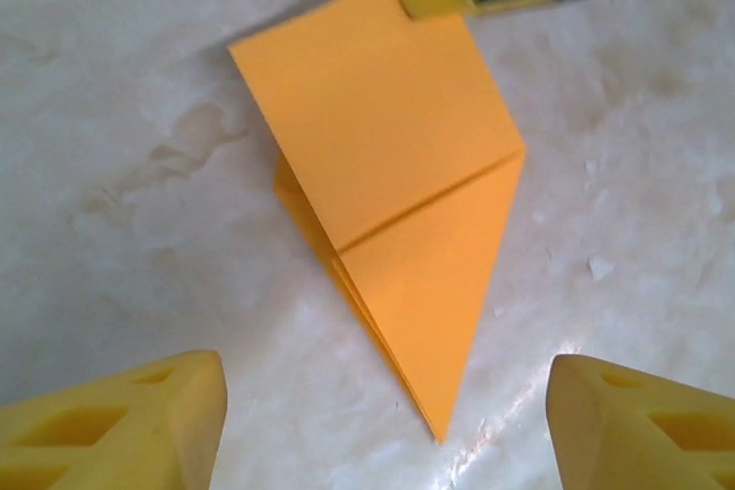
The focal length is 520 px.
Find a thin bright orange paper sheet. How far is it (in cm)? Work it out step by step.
Pixel: (384, 108)
Edges: (316, 252), (524, 151)
Size in pixels = sqrt((524 - 316)**2 + (252 - 151)**2) = 231 px
Actual size ~ 10.5 cm
Distance from the camera = focal length * actual size / size in pixels = 520 * 10.5 / 231 = 23.6 cm
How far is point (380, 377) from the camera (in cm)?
23.4
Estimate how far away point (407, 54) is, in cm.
22.7
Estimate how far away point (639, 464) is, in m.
0.064
